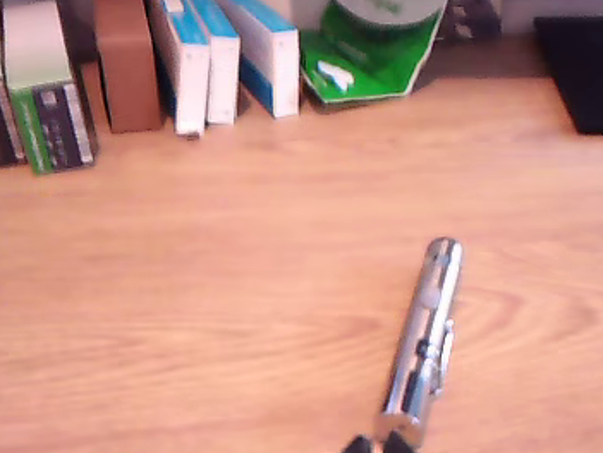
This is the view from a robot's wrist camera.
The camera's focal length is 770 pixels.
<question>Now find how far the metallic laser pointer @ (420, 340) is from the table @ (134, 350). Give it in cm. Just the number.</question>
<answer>11.2</answer>
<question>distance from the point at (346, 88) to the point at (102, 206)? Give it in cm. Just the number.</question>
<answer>17.3</answer>
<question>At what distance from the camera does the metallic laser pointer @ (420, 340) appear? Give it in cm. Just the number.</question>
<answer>29.0</answer>
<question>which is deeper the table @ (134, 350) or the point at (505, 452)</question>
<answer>table @ (134, 350)</answer>
